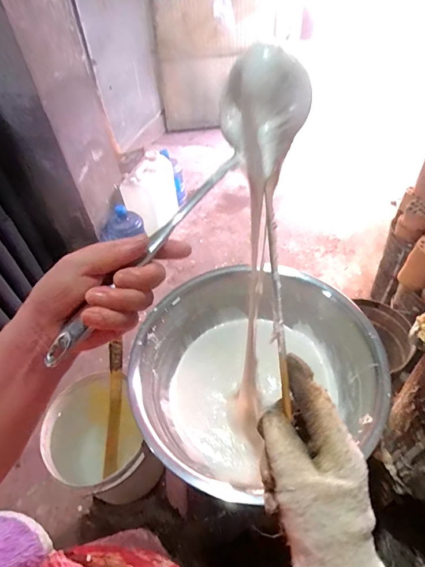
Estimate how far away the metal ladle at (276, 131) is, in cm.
33.0
